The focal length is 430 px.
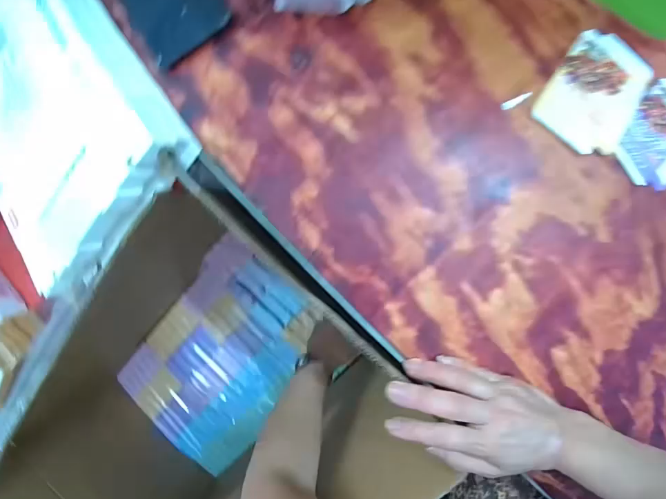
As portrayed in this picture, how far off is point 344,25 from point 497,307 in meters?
0.276

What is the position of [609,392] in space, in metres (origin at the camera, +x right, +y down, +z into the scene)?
(0.259, 0.131, 0.323)

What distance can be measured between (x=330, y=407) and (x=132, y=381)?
53.6cm

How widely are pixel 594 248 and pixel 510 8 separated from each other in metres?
0.242

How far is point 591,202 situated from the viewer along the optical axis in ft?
1.075

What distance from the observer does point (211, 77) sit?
34.3cm

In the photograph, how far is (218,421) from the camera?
839 mm

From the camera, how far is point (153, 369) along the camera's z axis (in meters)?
0.857

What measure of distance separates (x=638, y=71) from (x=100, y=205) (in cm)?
50.7

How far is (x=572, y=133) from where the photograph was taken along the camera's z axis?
32.4 cm

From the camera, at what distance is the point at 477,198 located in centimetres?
33.2

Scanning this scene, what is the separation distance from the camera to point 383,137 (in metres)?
0.335

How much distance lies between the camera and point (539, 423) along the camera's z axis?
280mm

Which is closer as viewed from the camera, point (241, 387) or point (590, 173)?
point (590, 173)

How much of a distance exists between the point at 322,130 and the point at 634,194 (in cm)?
29.3

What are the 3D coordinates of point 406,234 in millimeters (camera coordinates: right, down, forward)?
(58, -12, 335)

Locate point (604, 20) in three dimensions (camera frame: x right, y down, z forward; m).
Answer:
(0.263, -0.253, 0.329)

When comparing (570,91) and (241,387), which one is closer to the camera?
(570,91)

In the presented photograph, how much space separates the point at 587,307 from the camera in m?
0.324

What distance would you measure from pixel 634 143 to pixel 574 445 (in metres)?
0.285
